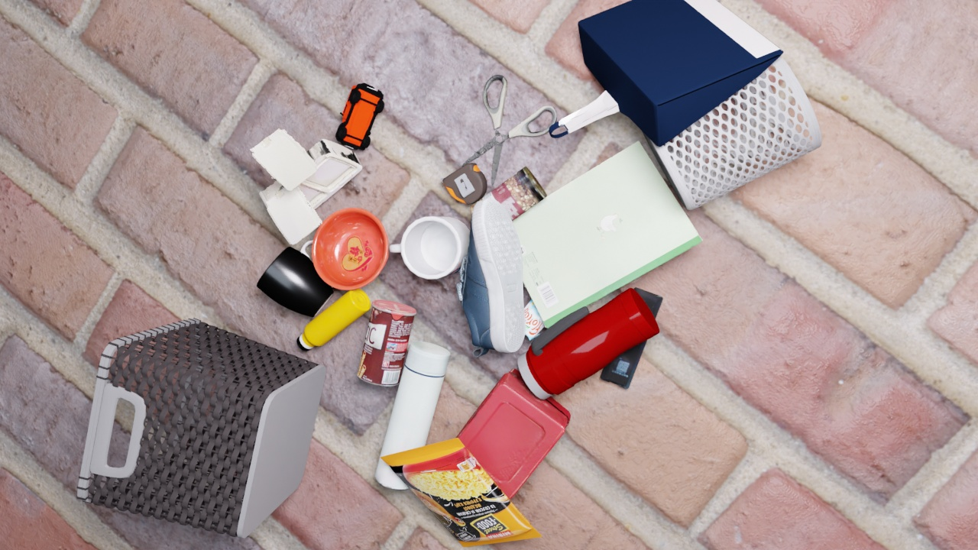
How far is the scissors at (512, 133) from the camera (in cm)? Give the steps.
Edges: (549, 105), (490, 186)
Real span across the view ≈ 15.1 cm
Span in pixels = sqrt((549 - 490)^2 + (186 - 105)^2) = 100 px
Focal length ≈ 700 px
Depth = focal length * real span / span in pixels = 700 * 15.1 / 100 = 105.7 cm
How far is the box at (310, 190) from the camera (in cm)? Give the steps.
Edges: (269, 215), (352, 149)
Real span across the view ≈ 15.6 cm
Span in pixels = sqrt((352 - 269)^2 + (215 - 149)^2) = 106 px
Depth = focal length * real span / span in pixels = 700 * 15.6 / 106 = 103.0 cm
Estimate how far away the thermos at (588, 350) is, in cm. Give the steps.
Edges: (524, 382), (652, 311)
Real span across the view ≈ 21.3 cm
Span in pixels = sqrt((652 - 524)^2 + (382 - 311)^2) = 146 px
Depth = focal length * real span / span in pixels = 700 * 21.3 / 146 = 102.1 cm
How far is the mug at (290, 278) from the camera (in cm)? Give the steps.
Edges: (270, 264), (324, 304)
Real span across the view ≈ 10.8 cm
Span in pixels = sqrt((324 - 270)^2 + (304 - 264)^2) = 67 px
Depth = focal length * real span / span in pixels = 700 * 10.8 / 67 = 112.8 cm
